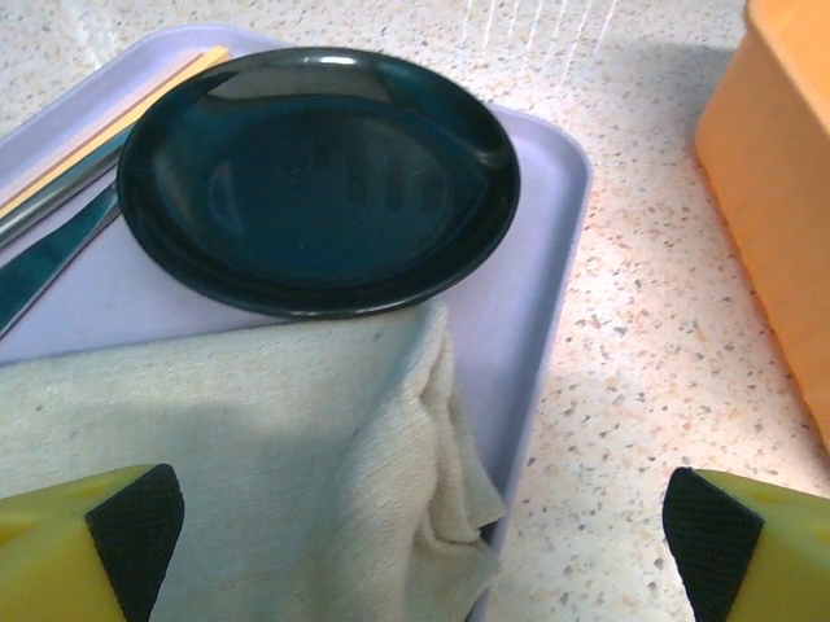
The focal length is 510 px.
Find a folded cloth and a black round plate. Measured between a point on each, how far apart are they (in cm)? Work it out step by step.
Folded cloth: at (232, 454), depth ≈ 12.7 cm
Black round plate: at (318, 175), depth ≈ 19.8 cm
Difference in the image plane ≈ 9.0 cm
Depth difference = 19.8 − 12.7 = 7.1 cm
Total distance = √(difference in the image plane² + depth difference²) = √(9.0² + 7.1²) = 11.5 cm
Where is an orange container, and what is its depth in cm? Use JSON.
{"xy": [778, 195], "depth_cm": 18.5}
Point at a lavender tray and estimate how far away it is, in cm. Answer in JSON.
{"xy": [545, 259], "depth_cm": 19.8}
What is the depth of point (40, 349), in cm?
16.0
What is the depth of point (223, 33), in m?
0.262
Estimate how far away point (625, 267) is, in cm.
20.4
